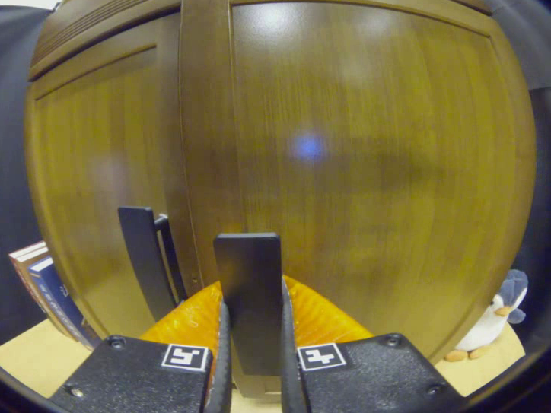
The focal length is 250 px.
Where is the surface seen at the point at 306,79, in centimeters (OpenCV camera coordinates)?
(1.8, -7.8, 11.6)

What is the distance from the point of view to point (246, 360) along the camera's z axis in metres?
0.12

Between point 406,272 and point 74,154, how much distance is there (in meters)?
0.28

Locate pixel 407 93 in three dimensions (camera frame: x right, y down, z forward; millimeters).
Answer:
(79, -71, 113)

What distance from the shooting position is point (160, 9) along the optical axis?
103mm

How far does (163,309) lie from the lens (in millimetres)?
146

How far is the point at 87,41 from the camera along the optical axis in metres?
0.11

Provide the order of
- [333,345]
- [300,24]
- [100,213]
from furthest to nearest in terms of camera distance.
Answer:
[100,213] → [300,24] → [333,345]

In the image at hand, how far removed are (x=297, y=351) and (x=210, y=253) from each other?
0.10 metres

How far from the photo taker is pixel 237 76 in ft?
0.39

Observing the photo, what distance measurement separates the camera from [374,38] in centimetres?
10.2

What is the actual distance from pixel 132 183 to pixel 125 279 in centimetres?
11.0

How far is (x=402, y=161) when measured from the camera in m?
0.13

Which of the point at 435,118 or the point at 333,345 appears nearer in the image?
the point at 333,345

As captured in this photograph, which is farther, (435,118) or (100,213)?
(100,213)

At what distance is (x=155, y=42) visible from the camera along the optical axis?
0.376ft

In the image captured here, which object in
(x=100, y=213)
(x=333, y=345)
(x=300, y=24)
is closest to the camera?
(x=333, y=345)

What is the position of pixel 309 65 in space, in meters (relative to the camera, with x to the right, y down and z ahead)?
(0.021, -0.087, 0.113)

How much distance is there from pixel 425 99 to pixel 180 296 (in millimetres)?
219

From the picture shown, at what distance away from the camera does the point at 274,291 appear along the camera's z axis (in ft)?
0.35

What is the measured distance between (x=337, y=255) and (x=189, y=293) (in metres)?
0.11

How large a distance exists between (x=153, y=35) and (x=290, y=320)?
21.0 centimetres
